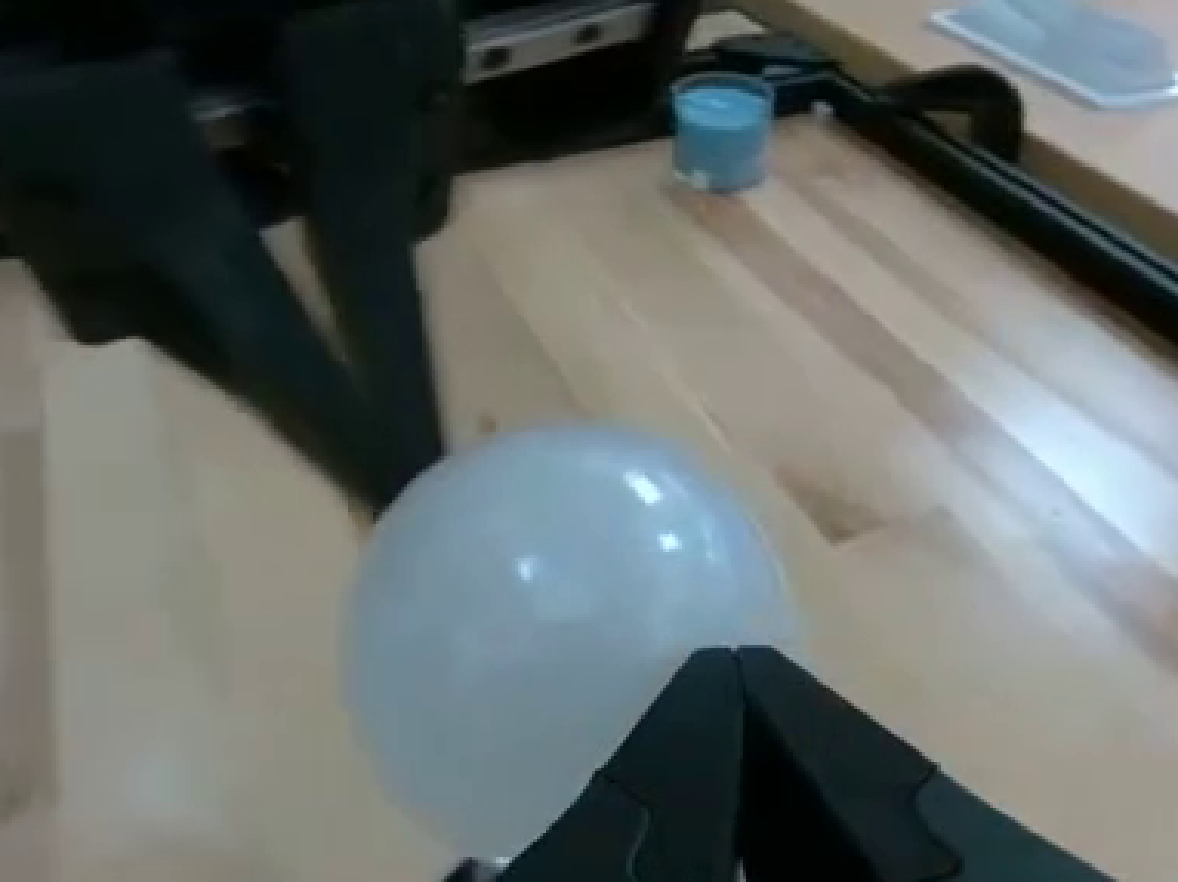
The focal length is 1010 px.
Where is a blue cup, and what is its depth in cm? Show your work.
Pixel: (720, 103)
Endpoints: (676, 132), (769, 132)
Size in the image = 769 - 676 = 93 px
True size: about 4.6 cm
Distance = focal length * true size / size in the image = 1010 * 4.6 / 93 = 50.0 cm
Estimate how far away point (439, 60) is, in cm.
15.5
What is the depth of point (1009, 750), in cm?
27.0
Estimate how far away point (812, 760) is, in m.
0.077
